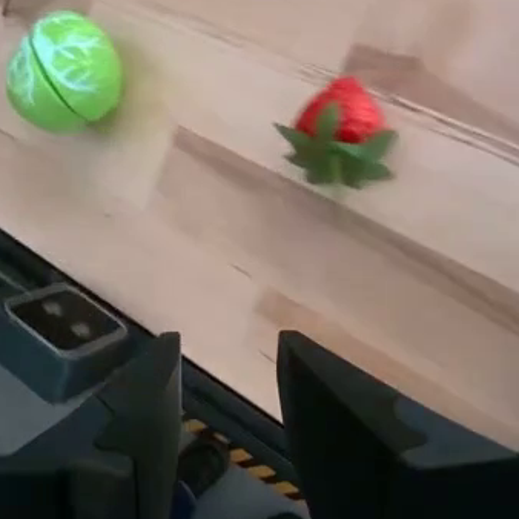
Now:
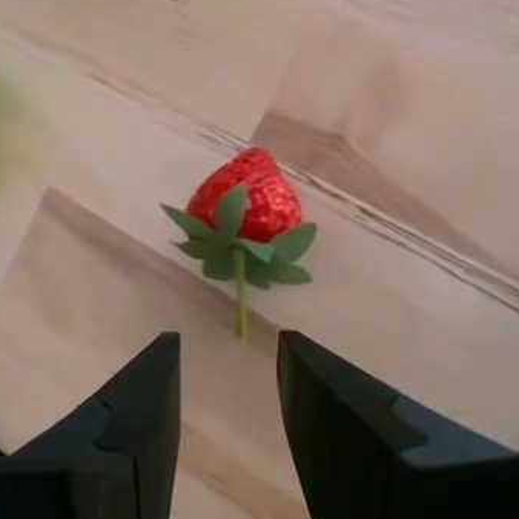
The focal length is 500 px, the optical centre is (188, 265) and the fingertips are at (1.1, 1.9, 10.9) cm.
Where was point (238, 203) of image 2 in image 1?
[333, 116]
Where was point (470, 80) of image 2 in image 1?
out of view
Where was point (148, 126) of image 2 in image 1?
[256, 69]
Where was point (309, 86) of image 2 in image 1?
[388, 21]
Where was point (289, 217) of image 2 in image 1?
[374, 125]
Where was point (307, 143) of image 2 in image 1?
[389, 70]
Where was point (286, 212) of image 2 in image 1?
[372, 122]
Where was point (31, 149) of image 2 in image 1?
[161, 98]
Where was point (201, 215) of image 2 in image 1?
[304, 129]
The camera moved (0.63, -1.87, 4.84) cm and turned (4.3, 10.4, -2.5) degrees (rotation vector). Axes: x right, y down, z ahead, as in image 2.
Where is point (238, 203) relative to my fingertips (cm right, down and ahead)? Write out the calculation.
Same point in image 1: (333, 116)
Lens distortion: small
With the camera's turn undone = (333, 116) rotated by (-4.3, -10.4, 2.5) degrees = (242, 165)
Disparity in y = 165 - 203 = -38 px
Pixels from centre = 165 - 265 = -100 px
Depth = (focal length * move down - pixels from centre * move ahead) / disparity = (500 * (-1.87) - (-100) * 4.84) / (-38) = (-935 - (-484)) / (-38) = -451 / (-38) = 11.9 cm
Right of the camera = (x - centre x) * depth / focal length = (238 - 188) * 11.9 / 500 = 1.2 cm
Down from the camera = (y - centre y) * depth / focal length = (203 - 265) * 11.9 / 500 = -1.5 cm
From the fingertips = (right, down, depth) - fingertips = (1.2, -1.5, 11.9) - (1.1, 1.9, 10.9) = (0.1, -3.4, 1.0) cm
Between the fingers? no
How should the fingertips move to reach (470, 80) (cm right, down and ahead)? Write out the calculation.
Same point in image 1: out of view, so can't triangulate
Depth: about 12.9 cm
Right of the camera = (x - centre x) * depth / focal length = (470 - 188) * 12.9 / 500 = 7.3 cm
Down from the camera = (y - centre y) * depth / focal length = (80 - 265) * 12.9 / 500 = -4.8 cm
From the fingertips = (right, down, depth) - fingertips = (7.3, -4.8, 12.9) - (1.1, 1.9, 10.9) = (6.2, -6.7, 2.0) cm
Between the fingers? no
